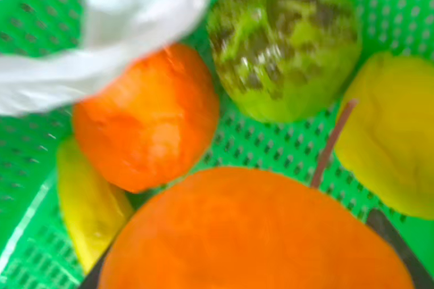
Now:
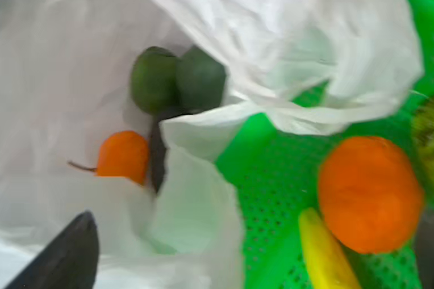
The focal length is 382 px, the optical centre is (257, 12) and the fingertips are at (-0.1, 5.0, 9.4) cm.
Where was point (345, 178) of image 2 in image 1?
[108, 108]
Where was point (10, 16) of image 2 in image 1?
out of view
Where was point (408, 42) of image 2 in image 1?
out of view
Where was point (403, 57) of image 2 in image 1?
out of view
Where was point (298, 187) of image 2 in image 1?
[48, 127]
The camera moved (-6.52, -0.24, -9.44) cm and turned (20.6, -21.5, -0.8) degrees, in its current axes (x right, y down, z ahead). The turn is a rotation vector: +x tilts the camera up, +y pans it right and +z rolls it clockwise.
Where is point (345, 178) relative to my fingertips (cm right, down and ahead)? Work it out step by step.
In image 1: (108, 108)
Lens distortion: small
With the camera's turn undone = (108, 108) rotated by (-20.6, 21.5, 0.8) degrees = (246, 261)
Disparity in x = 246 − 345 = -99 px
Pixels from centre = 246 − 257 = -11 px
Depth = (focal length × move right − pixels from centre × move ahead) ÷ disparity = (382 × (-6.52) − (-11) × (-9.44)) ÷ (-99) = (-2490.64 − 103.84) ÷ (-99) = -2594.48 ÷ (-99) = 26.2 cm
Right of the camera ≈ 6.0 cm
Down from the camera ≈ 10.7 cm
Offset = (right, down, depth) − fingertips = (6.0, 10.7, 26.2) − (-0.1, 5.0, 9.4) = (6.1, 5.7, 16.8) cm
Is that point where the fingertips would close? no
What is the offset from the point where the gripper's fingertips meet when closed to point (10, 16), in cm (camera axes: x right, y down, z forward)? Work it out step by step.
In image 1: out of view, so can't triangulate
Depth ≈ 22.8 cm
Right of the camera = (x − centre x) × depth ÷ focal length = (10 − 257) × 22.8 ÷ 382 = -14.7 cm
Down from the camera = (y − centre y) × depth ÷ focal length = (16 − 12) × 22.8 ÷ 382 = 0.2 cm
Offset = (right, down, depth) − fingertips = (-14.7, 0.2, 22.8) − (-0.1, 5.0, 9.4) = (-14.6, -4.8, 13.4) cm
Is that point where the fingertips would close? no
